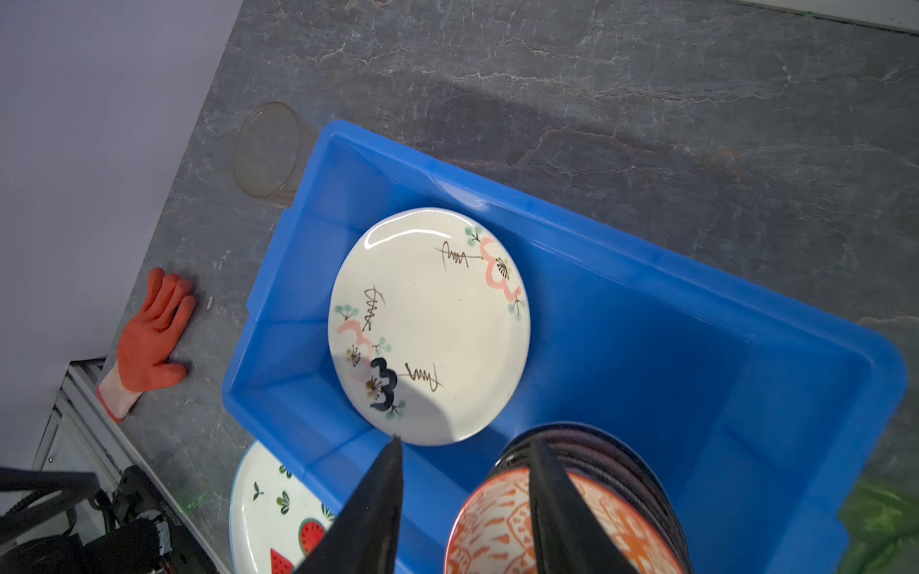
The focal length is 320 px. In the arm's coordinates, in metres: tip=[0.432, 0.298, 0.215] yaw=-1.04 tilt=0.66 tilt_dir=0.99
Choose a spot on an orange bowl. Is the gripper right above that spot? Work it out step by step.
Orange bowl: pixel (477, 526)
Where the gripper would land: (537, 364)
Offset right in the image ≈ -0.018 m
Offset up in the image ≈ -0.058 m
Image right, in the arm's axes = (cos(yaw), sin(yaw)) = (cos(-1.04), sin(-1.04)) = (0.506, -0.862)
Image up, in the arm's axes = (-sin(yaw), cos(yaw)) = (0.862, 0.506)
Move = offset right × image right + offset up × image up = -0.018 × (0.506, -0.862) + (-0.058) × (0.862, 0.506) = (-0.059, -0.014) m
Target = tip + move = (0.432, 0.298) + (-0.059, -0.014) = (0.373, 0.284) m
Length of the move = √((-0.059)² + (-0.014)²) = 0.061 m
Lined up (within 0.02 m)? 0.061 ≥ 0.02, so no
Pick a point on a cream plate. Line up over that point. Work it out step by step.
Cream plate: pixel (429, 322)
Where the gripper would land: (537, 364)
Offset right in the image ≈ -0.098 m
Offset up in the image ≈ 0.035 m
Image right, in the arm's axes = (cos(yaw), sin(yaw)) = (cos(-1.04), sin(-1.04)) = (0.506, -0.862)
Image up, in the arm's axes = (-sin(yaw), cos(yaw)) = (0.862, 0.506)
Move = offset right × image right + offset up × image up = -0.098 × (0.506, -0.862) + 0.035 × (0.862, 0.506) = (-0.019, 0.102) m
Target = tip + move = (0.432, 0.298) + (-0.019, 0.102) = (0.413, 0.400) m
Length of the move = √((-0.019)² + 0.102²) = 0.104 m
Lined up to begin with (within 0.02 m)? 0.104 ≥ 0.02, so no
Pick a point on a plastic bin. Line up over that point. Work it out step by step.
Plastic bin: pixel (647, 322)
Where the gripper would land: (537, 364)
Offset right in the image ≈ 0.087 m
Offset up in the image ≈ 0.035 m
Image right, in the arm's axes = (cos(yaw), sin(yaw)) = (cos(-1.04), sin(-1.04)) = (0.506, -0.862)
Image up, in the arm's axes = (-sin(yaw), cos(yaw)) = (0.862, 0.506)
Move = offset right × image right + offset up × image up = 0.087 × (0.506, -0.862) + 0.035 × (0.862, 0.506) = (0.074, -0.057) m
Target = tip + move = (0.432, 0.298) + (0.074, -0.057) = (0.506, 0.241) m
Length of the move = √(0.074² + (-0.057)²) = 0.093 m
Lined up to begin with (within 0.02 m)? 0.093 ≥ 0.02, so no
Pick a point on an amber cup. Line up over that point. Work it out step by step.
Amber cup: pixel (268, 149)
Where the gripper would land: (537, 364)
Offset right in the image ≈ -0.221 m
Offset up in the image ≈ 0.181 m
Image right, in the arm's axes = (cos(yaw), sin(yaw)) = (cos(-1.04), sin(-1.04)) = (0.506, -0.862)
Image up, in the arm's axes = (-sin(yaw), cos(yaw)) = (0.862, 0.506)
Move = offset right × image right + offset up × image up = -0.221 × (0.506, -0.862) + 0.181 × (0.862, 0.506) = (0.044, 0.282) m
Target = tip + move = (0.432, 0.298) + (0.044, 0.282) = (0.476, 0.580) m
Length of the move = √(0.044² + 0.282²) = 0.285 m
Lined up to begin with (within 0.02 m)? 0.285 ≥ 0.02, so no
